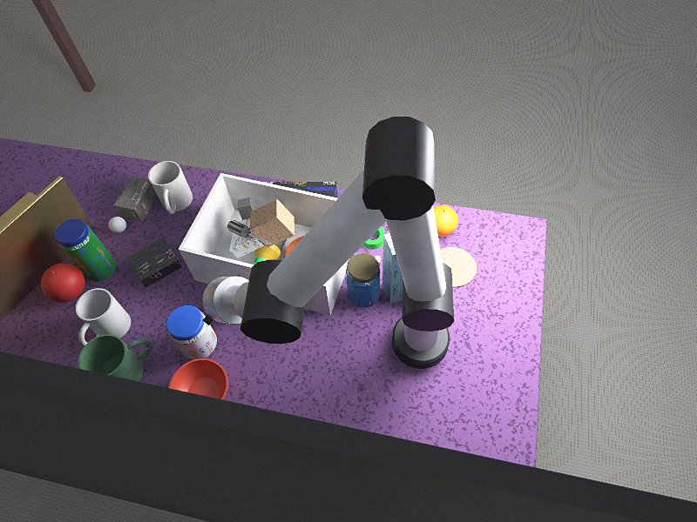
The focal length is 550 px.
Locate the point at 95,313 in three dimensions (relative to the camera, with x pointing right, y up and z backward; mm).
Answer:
(-504, -105, -1092)

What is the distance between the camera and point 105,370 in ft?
3.454

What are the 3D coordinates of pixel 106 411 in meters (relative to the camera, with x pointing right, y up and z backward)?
(-0.206, -0.129, -0.467)

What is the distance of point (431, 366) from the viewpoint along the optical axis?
1027 millimetres

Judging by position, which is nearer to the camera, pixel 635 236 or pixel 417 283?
pixel 417 283

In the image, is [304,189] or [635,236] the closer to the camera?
[304,189]

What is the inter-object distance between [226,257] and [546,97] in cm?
168.3

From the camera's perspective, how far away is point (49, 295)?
1095 millimetres

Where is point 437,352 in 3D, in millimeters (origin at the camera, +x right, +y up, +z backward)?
(165, -169, -1010)

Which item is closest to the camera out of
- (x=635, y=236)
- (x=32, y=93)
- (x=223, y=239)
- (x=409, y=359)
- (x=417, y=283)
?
(x=417, y=283)

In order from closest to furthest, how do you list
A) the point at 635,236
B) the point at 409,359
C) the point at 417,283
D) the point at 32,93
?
1. the point at 417,283
2. the point at 409,359
3. the point at 635,236
4. the point at 32,93

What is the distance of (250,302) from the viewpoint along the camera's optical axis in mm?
724

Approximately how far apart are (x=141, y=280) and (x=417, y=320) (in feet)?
1.954

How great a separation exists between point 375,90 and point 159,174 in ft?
4.414

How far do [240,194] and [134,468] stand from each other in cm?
60.3

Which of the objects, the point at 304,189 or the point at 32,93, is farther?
the point at 32,93

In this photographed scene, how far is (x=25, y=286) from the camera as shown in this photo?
113.3 centimetres

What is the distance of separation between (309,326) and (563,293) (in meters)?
1.049

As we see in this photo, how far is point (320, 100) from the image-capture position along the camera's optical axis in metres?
2.328

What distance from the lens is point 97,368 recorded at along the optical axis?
1.039m

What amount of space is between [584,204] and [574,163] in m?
0.192

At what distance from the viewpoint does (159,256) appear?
1.158 metres

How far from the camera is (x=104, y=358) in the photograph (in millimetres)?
1051
